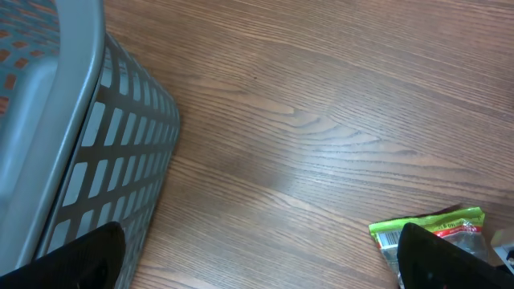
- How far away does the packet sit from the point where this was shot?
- roughly 359mm
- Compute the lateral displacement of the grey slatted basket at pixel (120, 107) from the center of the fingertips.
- left by 97mm
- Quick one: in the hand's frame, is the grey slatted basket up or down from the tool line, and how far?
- up by 15mm
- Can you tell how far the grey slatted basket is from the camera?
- roughly 183mm
